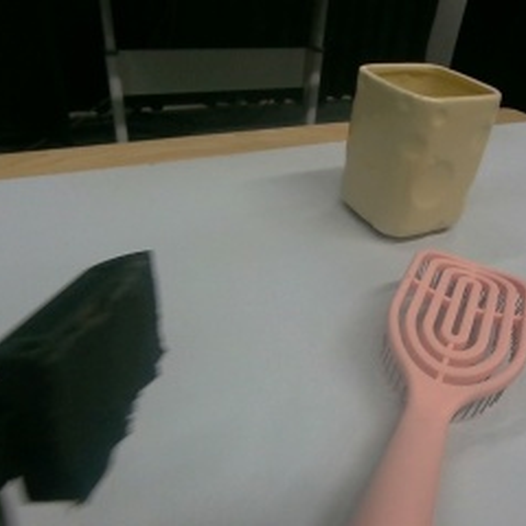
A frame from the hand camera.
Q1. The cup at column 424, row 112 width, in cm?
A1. roughly 9.9 cm

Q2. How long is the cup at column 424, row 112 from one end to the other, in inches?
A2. Approximately 5.5 in.

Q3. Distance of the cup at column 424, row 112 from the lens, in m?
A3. That's 0.303 m.

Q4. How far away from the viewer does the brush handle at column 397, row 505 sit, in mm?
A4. That's 169 mm.

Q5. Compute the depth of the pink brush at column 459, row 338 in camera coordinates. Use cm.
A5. Its depth is about 24.2 cm.

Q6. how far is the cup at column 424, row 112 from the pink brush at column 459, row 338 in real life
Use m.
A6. approx 0.148 m

